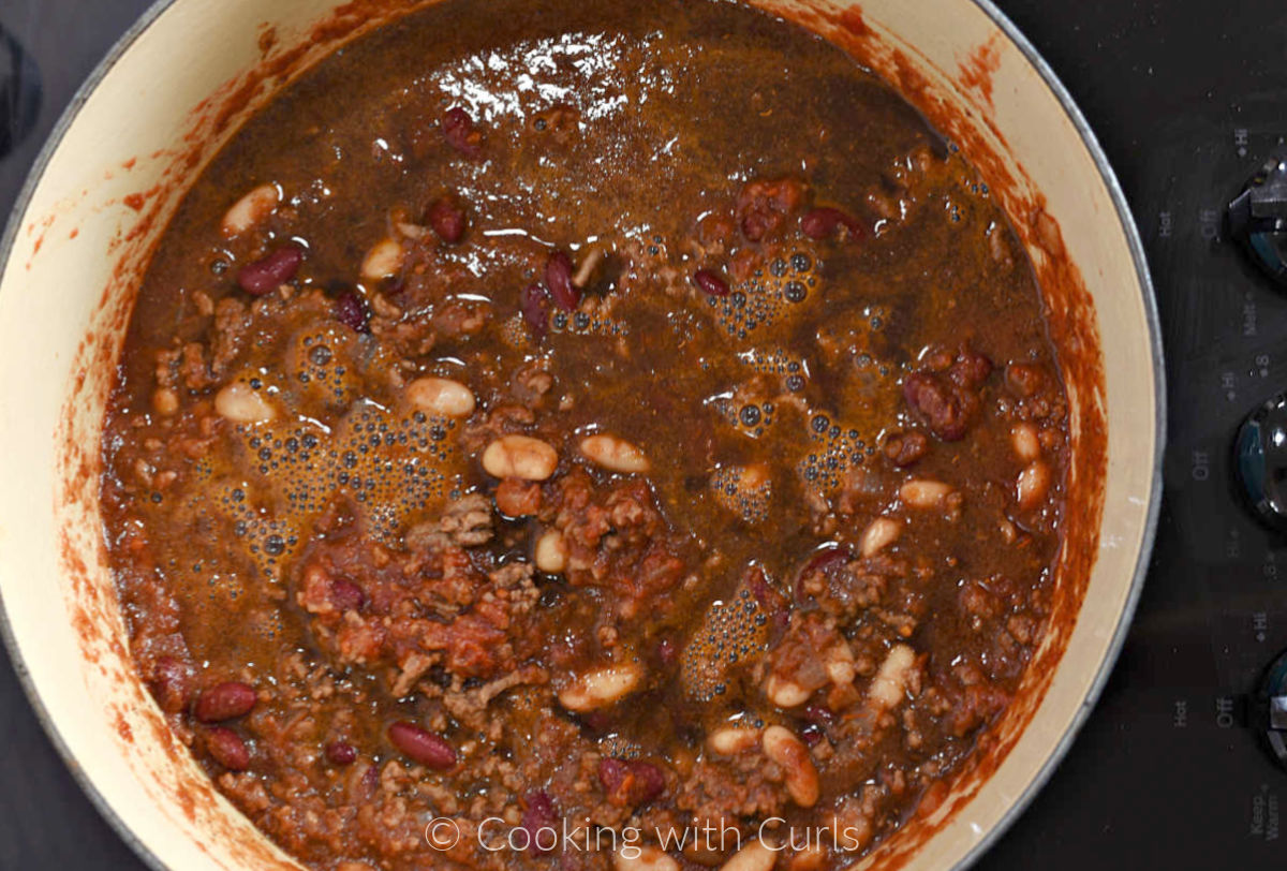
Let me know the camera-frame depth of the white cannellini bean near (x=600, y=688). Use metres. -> I'd estimate 0.362 m.
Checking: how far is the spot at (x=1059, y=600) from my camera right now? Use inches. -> Maybe 14.3 in.
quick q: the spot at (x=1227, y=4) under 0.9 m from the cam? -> yep
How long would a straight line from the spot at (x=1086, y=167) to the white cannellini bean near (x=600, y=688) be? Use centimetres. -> I'd say 14.5 cm.
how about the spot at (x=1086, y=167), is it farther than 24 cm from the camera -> yep
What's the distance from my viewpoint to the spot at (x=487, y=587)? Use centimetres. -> Around 36.4 cm.
